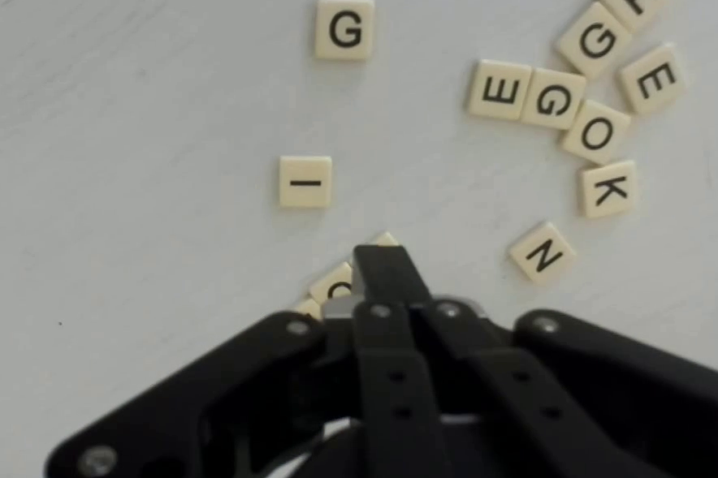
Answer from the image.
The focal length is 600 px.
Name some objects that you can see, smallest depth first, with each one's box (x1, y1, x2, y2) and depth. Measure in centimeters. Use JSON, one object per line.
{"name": "wooden block", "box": [556, 2, 633, 80], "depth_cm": 19.7}
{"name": "wooden block", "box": [468, 60, 532, 121], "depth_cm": 20.2}
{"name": "wooden block", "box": [620, 44, 688, 114], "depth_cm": 20.3}
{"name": "wooden block", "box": [521, 68, 587, 130], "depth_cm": 20.3}
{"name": "wooden block", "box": [561, 100, 631, 165], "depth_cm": 20.8}
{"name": "wooden block", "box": [279, 157, 332, 208], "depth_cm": 21.3}
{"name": "wooden block", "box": [581, 161, 639, 218], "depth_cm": 21.5}
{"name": "wooden block", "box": [509, 222, 577, 285], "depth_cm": 22.4}
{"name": "wooden block", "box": [309, 263, 353, 305], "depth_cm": 22.8}

